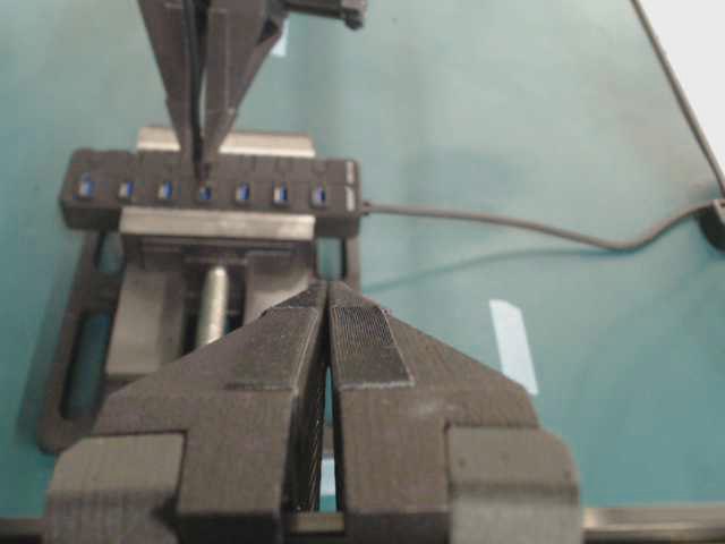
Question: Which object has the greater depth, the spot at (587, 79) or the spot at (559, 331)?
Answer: the spot at (587, 79)

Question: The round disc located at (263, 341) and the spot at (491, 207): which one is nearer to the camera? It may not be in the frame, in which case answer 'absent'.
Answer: absent

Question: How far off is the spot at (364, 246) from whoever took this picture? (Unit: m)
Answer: around 0.390 m

